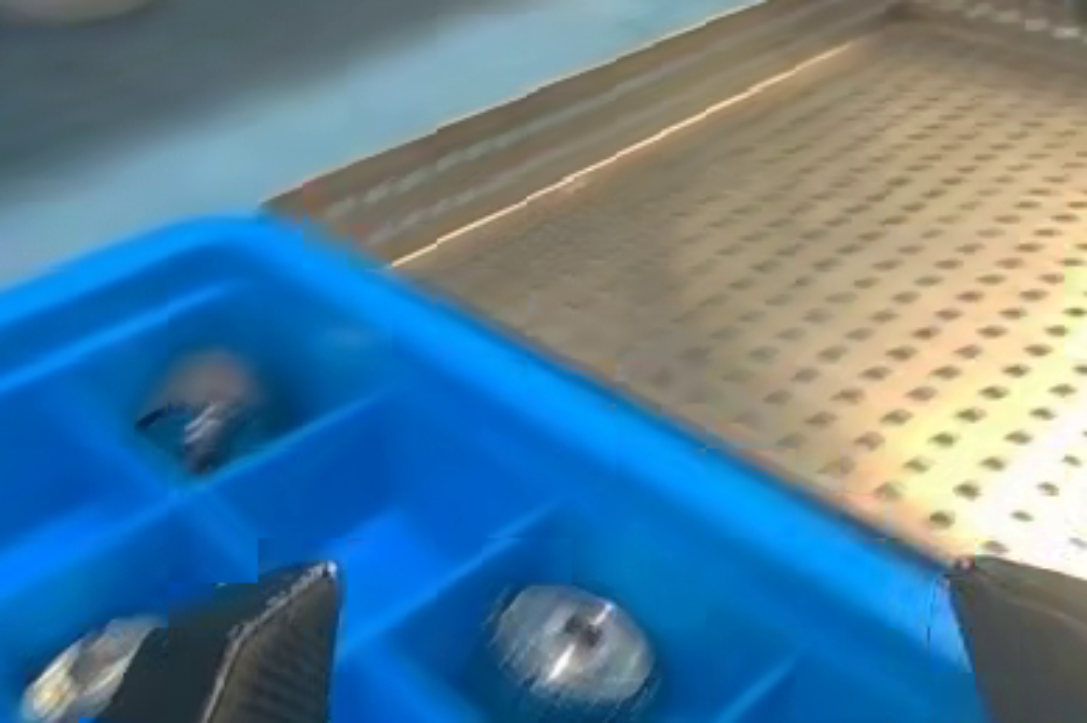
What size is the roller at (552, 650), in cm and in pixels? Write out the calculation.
True size ~ 3.1 cm
Edge pixels: (491, 650), (654, 650)
Size in the image = 654 - 491 = 163 px
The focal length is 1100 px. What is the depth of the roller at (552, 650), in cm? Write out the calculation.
Depth = focal length * true size / size in the image = 1100 * 3.1 / 163 = 20.9 cm
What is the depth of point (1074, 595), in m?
0.087
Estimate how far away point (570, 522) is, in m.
0.227
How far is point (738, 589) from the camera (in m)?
0.200
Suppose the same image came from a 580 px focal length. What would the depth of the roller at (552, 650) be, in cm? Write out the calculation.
Depth = focal length * true size / size in the image = 580 * 3.1 / 163 = 11.0 cm
